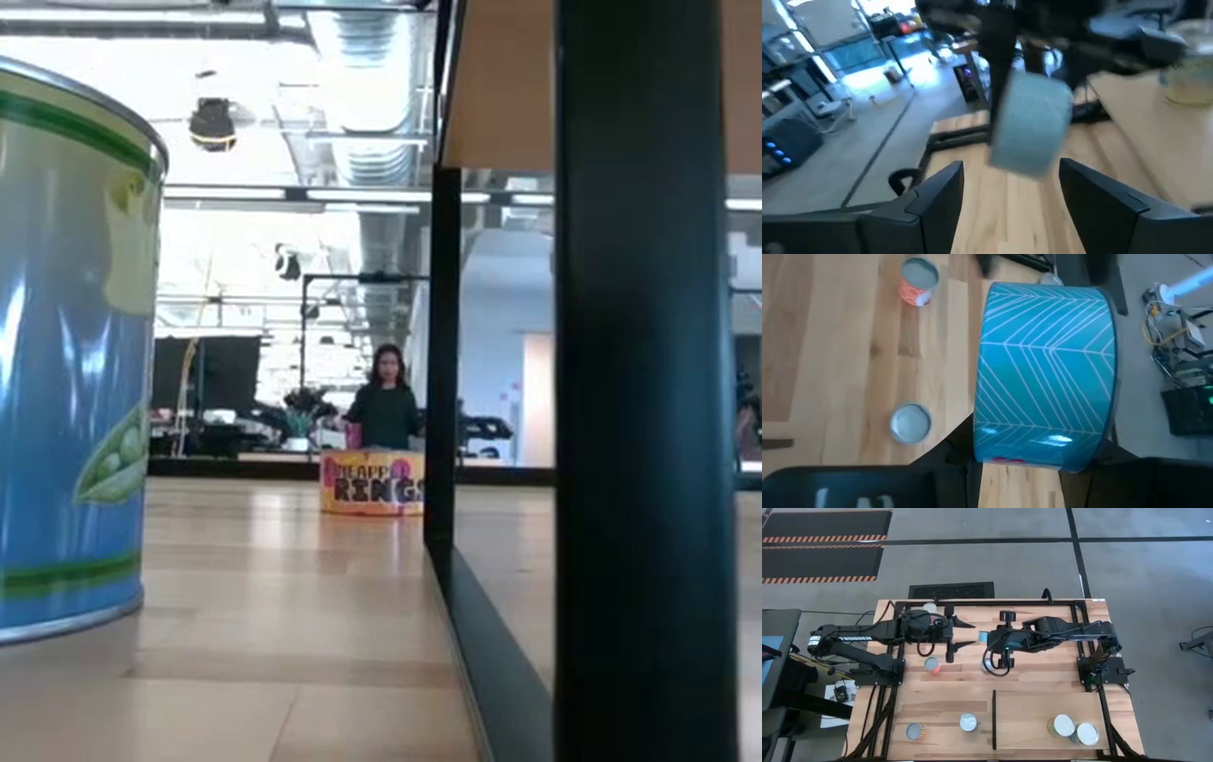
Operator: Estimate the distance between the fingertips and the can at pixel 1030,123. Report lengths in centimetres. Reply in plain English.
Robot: The gap from the gripper tips to the can at pixel 1030,123 is around 2.5cm.
